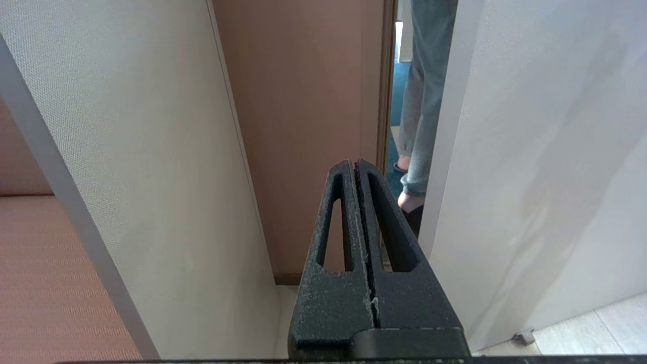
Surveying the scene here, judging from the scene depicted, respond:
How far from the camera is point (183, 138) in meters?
0.44

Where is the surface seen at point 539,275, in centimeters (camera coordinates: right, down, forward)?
(47.3, 19.5, 71.4)

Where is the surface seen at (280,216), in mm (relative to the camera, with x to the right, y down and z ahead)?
(-117, 80, 890)

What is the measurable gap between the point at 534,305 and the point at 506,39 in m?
0.66

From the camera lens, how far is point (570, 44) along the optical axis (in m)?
0.44

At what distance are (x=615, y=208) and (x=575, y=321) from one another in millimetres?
376

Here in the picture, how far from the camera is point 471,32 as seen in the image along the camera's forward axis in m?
0.42

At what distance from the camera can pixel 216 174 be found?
0.55m

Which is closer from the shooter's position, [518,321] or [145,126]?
[145,126]

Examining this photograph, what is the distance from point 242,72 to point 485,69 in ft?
1.55

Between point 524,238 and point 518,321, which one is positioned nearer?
point 524,238

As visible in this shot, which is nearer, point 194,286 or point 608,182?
point 194,286

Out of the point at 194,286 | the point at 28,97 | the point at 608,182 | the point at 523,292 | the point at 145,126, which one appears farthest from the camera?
the point at 523,292

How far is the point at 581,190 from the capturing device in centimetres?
60.0

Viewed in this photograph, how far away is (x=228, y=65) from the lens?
68.1 centimetres

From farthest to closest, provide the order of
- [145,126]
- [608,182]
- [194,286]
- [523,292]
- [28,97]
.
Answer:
[523,292], [608,182], [194,286], [145,126], [28,97]

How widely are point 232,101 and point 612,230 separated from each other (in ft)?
2.79

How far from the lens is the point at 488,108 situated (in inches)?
18.28

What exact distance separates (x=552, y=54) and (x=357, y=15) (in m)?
0.36

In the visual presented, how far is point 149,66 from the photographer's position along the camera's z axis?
0.37 m

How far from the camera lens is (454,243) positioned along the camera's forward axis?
0.59 meters

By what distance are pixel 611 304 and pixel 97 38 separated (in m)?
1.22

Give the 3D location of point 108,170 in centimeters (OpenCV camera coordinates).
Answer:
(-19.1, -1.4, 28.8)
